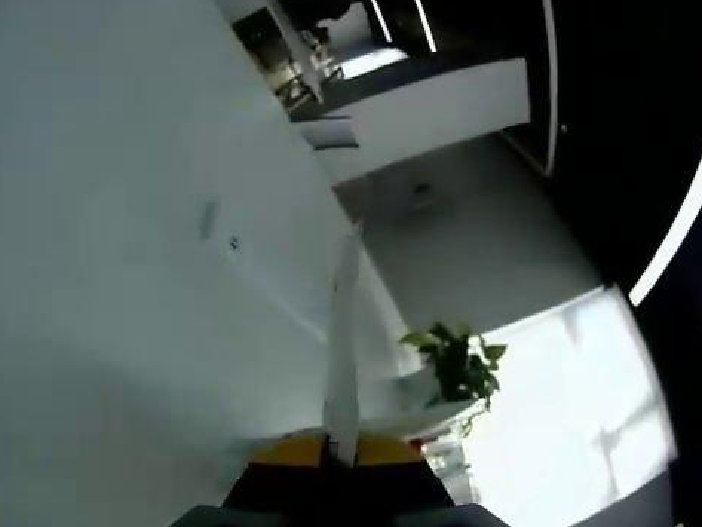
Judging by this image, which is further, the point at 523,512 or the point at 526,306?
the point at 526,306

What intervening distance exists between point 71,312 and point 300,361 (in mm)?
280

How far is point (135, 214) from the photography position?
0.190 metres

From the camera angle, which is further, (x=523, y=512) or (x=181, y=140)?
(x=523, y=512)

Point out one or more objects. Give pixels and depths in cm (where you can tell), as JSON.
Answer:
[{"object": "table", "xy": [85, 305], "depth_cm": 12.8}, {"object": "pouch", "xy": [342, 334]}]

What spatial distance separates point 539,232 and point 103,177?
10.533 feet

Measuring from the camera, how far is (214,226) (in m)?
0.291

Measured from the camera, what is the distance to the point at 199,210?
27.4cm

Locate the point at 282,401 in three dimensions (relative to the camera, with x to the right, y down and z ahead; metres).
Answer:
(-0.069, 0.139, 0.291)

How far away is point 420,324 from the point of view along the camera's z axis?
8.512 ft

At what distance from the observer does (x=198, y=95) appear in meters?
0.332

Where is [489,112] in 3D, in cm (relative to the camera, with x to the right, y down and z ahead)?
(126.0, -140.5, 245.5)

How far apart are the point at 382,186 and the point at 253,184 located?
10.742 feet

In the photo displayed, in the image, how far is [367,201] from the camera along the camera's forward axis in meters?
3.501

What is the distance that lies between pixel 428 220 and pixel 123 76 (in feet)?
10.154

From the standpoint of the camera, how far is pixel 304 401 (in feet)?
1.103

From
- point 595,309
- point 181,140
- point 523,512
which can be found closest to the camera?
point 181,140

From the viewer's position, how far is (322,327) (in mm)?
485
